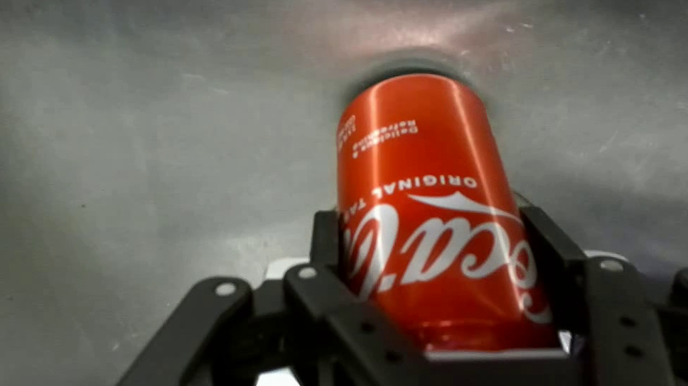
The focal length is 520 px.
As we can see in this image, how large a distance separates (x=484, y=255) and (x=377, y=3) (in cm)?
8.9

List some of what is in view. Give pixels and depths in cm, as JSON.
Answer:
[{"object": "red can", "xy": [416, 151], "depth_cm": 15.0}]

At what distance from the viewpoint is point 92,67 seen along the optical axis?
0.604 feet

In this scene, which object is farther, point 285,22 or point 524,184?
point 524,184

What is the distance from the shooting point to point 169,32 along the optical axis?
0.576 feet

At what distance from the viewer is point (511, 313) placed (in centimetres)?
12.3

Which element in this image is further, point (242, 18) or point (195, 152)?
point (195, 152)

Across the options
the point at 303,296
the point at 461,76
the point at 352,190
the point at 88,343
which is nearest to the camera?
the point at 303,296

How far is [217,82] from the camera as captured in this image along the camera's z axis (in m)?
0.19

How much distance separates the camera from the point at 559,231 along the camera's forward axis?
0.14 meters

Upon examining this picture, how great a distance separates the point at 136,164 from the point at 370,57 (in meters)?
0.11

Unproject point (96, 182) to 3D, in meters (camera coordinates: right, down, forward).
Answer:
(-0.106, -0.005, 0.219)

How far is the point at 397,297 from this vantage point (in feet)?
0.42

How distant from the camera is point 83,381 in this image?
0.27 metres

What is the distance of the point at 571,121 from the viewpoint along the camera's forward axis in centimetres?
19.5

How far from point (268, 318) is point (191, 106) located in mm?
111

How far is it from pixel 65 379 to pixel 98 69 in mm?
156

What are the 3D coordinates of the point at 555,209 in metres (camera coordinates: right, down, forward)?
(0.092, 0.007, 0.227)
